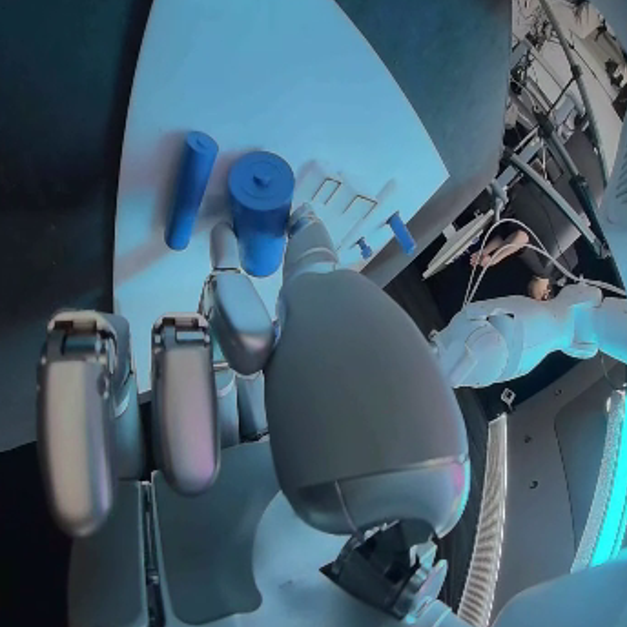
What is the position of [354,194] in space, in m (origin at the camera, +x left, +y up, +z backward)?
(-0.031, 0.068, -0.168)

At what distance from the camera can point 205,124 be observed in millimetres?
84

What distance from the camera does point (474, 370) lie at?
33.0 centimetres

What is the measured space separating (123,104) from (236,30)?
0.047 metres

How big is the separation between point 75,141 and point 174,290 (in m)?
0.111

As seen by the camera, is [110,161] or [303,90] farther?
[303,90]

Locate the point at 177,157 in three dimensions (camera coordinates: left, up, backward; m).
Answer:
(0.058, 0.055, -0.087)

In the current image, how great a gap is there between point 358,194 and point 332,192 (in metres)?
0.024

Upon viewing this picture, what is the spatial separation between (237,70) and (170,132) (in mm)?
34

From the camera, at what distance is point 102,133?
0.194ft

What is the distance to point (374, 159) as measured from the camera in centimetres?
17.8

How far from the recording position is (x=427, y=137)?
0.199 meters

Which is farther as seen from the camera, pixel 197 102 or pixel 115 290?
pixel 115 290

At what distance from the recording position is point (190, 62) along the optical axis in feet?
0.201

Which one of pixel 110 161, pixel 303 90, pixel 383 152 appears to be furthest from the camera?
pixel 383 152

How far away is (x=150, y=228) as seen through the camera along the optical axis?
0.105 m

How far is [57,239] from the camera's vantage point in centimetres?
7.1
